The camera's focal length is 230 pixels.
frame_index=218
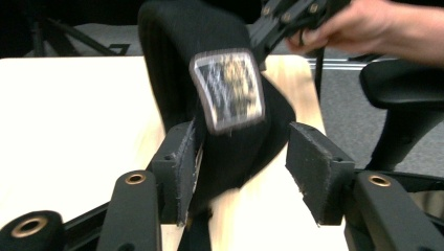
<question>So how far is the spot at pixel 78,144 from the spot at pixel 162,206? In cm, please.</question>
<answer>30.7</answer>
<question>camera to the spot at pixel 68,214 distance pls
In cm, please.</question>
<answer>26.7</answer>
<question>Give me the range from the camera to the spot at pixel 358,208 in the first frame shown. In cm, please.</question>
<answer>6.6</answer>
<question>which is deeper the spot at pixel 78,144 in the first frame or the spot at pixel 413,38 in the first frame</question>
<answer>spot at pixel 78,144 in the first frame</answer>
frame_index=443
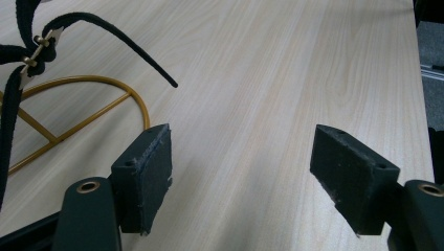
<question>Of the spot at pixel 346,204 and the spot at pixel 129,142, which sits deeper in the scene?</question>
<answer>spot at pixel 129,142</answer>
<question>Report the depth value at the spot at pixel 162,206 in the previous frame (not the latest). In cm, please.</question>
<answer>7.6</answer>
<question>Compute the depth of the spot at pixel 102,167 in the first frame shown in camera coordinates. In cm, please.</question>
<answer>29.9</answer>
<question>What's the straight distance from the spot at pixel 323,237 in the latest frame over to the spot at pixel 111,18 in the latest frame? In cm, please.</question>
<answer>34.7</answer>
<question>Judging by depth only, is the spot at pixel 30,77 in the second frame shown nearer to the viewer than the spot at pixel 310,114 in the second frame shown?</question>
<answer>yes</answer>
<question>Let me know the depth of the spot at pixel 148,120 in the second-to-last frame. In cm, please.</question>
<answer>34.0</answer>
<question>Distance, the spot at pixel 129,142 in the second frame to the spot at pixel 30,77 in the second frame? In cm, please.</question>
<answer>10.8</answer>
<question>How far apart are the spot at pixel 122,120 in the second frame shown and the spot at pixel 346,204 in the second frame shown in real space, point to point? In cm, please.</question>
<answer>18.5</answer>
